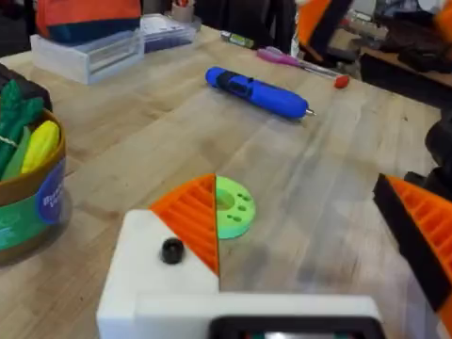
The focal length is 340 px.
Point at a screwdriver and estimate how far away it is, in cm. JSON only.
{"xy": [259, 92], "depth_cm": 62.3}
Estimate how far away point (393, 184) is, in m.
0.179
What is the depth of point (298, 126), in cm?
61.7
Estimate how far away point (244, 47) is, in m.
0.921
